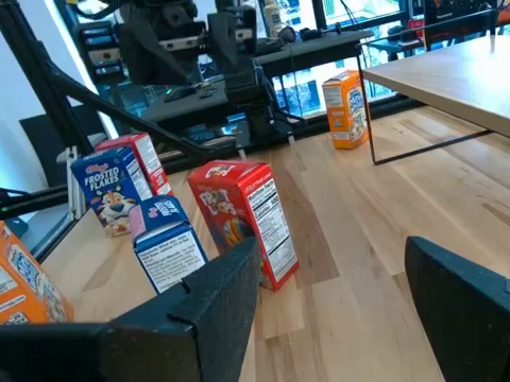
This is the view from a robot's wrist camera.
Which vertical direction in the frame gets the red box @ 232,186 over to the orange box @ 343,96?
Up

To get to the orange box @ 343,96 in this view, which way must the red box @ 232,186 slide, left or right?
Right

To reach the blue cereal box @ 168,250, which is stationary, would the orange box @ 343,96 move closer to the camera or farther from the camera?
Closer

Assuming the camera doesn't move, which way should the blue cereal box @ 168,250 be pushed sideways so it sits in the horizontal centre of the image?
Right

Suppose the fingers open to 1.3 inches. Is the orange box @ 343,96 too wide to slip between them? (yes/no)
Yes

